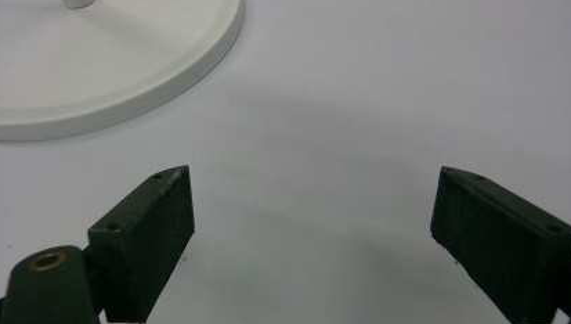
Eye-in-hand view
1. What distance separates the spot at pixel (351, 139) from the camera?
1. 14.7cm
2. 30.7cm
1. 14.7cm
2. Nearer to camera: the spot at pixel (263, 313), or the spot at pixel (260, 180)?
1. the spot at pixel (260, 180)
2. the spot at pixel (263, 313)
2. the spot at pixel (263, 313)
3. What's the z-distance of the spot at pixel (127, 165) from the camera?
1. 26.1cm
2. 13.6cm
3. 7.1cm
4. 3.7cm
2. 13.6cm
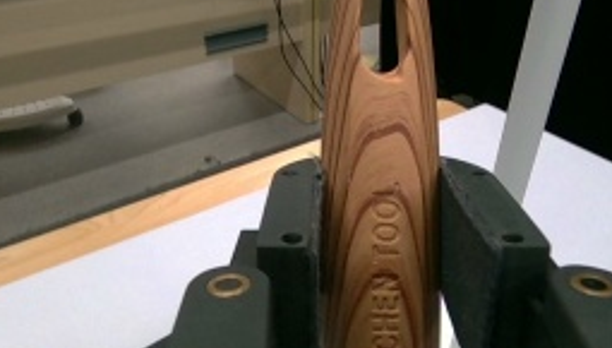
4. What distance separates the spot at pixel (142, 279) from the camera?
1. 22.1cm
2. 43.2cm
2. 43.2cm
5. Nearer to camera: the spot at pixel (210, 20), or the spot at pixel (145, 114)?
1. the spot at pixel (210, 20)
2. the spot at pixel (145, 114)
1. the spot at pixel (210, 20)
6. What's the z-distance of the spot at pixel (92, 138) from the camera?
1. 109.6cm
2. 357.6cm
3. 198.0cm
3. 198.0cm
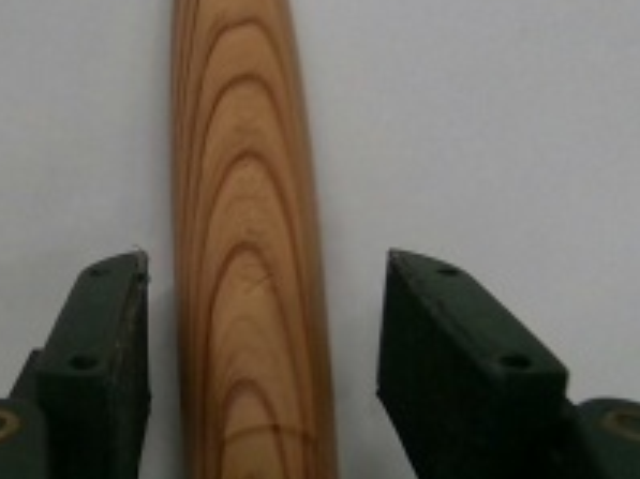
7. What distance separates the spot at pixel (155, 425) from the camera?
1. 9.2cm
2. 4.5cm
1. 9.2cm
8. Nearer to camera: the spot at pixel (339, 348), or the spot at pixel (451, 390)?
1. the spot at pixel (339, 348)
2. the spot at pixel (451, 390)
2. the spot at pixel (451, 390)
9. What's the z-distance of the spot at pixel (236, 40) from the camera?
1. 9.8cm
2. 21.0cm
3. 30.8cm
4. 14.3cm
1. 9.8cm
